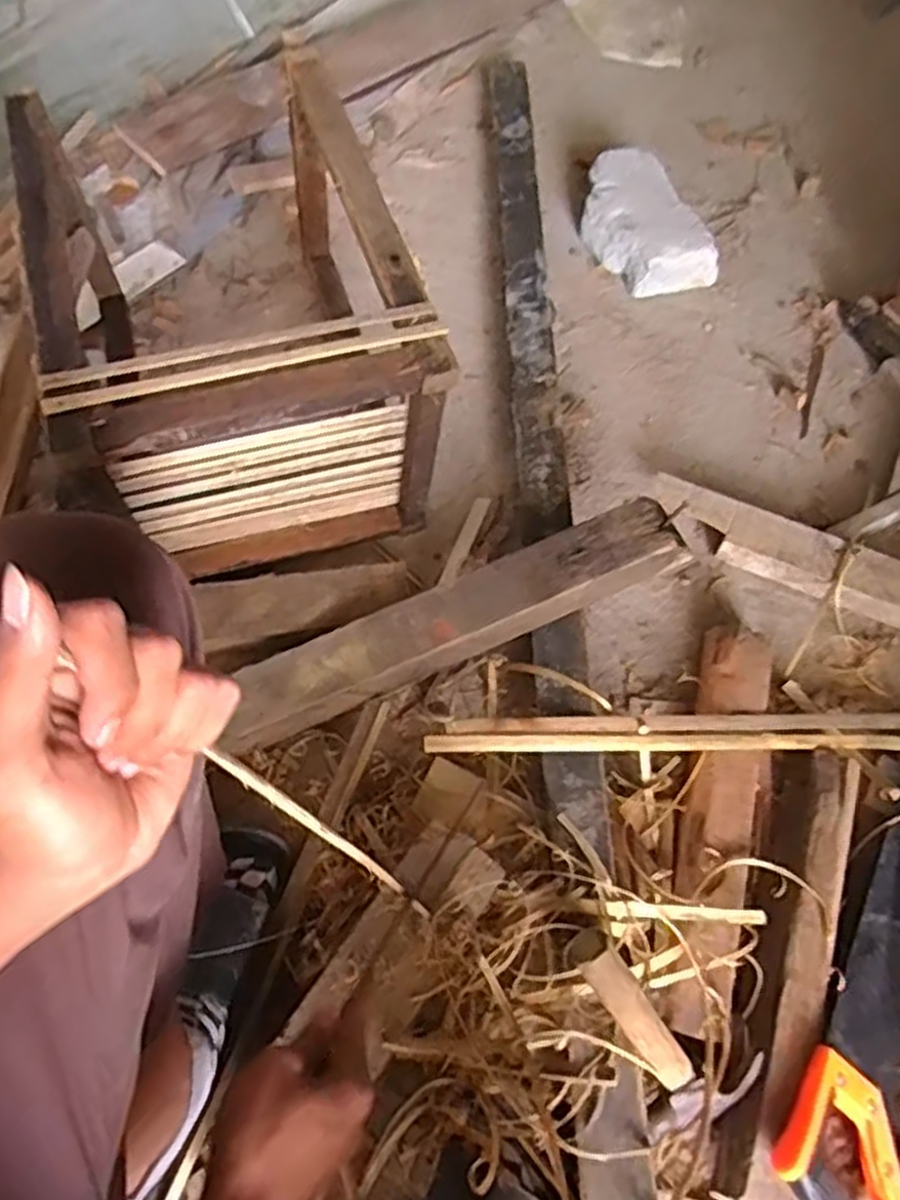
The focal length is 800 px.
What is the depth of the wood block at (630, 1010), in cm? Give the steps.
Endpoints: (578, 933), (683, 1087)
Real span ≈ 13.6 cm
Span in pixels = √((683 - 578)² + (1087 - 933)²) = 186 px
Distance = focal length × real span / span in pixels = 800 × 13.6 / 186 = 58.5 cm
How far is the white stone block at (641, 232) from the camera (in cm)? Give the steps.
Endpoints: (605, 150), (705, 288)
Real span ≈ 22.5 cm
Span in pixels = √((705 - 605)² + (288 - 150)²) = 170 px
Distance = focal length × real span / span in pixels = 800 × 22.5 / 170 = 105.9 cm
